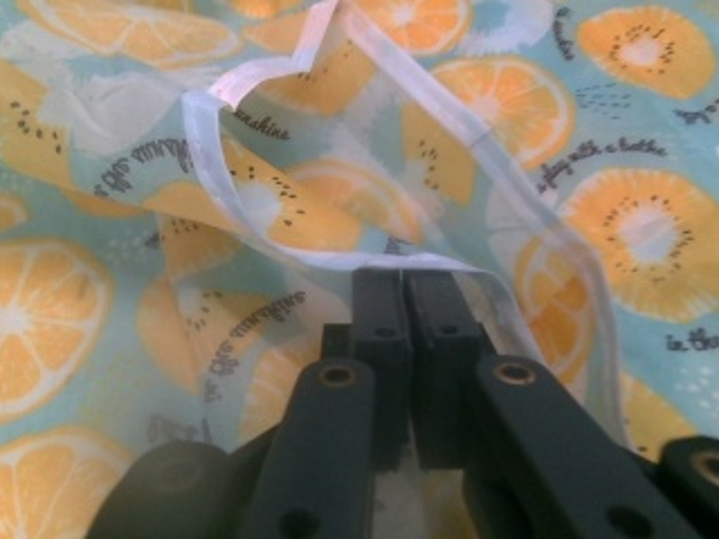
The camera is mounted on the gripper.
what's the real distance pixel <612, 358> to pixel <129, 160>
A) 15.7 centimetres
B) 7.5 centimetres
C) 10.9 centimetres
C
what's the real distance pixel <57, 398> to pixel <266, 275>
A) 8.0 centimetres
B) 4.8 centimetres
B
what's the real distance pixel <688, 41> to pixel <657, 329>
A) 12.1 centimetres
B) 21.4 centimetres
A
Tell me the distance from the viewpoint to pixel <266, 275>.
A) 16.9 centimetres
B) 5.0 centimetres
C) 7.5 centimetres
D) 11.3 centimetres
D
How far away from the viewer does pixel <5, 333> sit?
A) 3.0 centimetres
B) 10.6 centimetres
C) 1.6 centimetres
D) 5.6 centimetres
B
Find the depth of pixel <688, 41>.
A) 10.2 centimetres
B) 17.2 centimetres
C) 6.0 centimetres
B
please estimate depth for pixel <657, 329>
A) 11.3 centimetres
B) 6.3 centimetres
A
